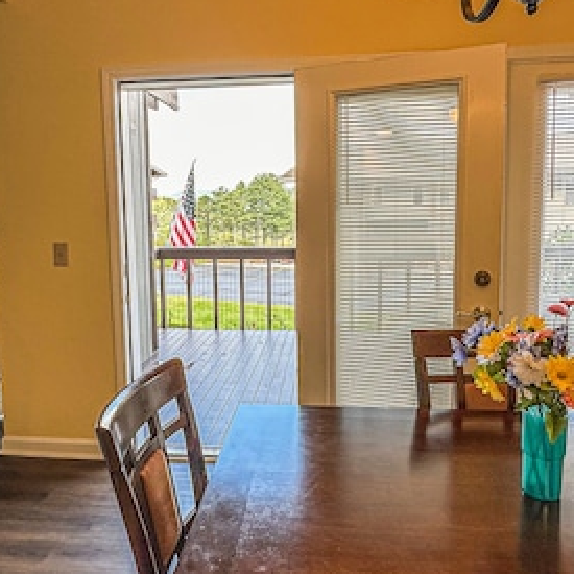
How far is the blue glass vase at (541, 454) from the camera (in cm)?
117.0
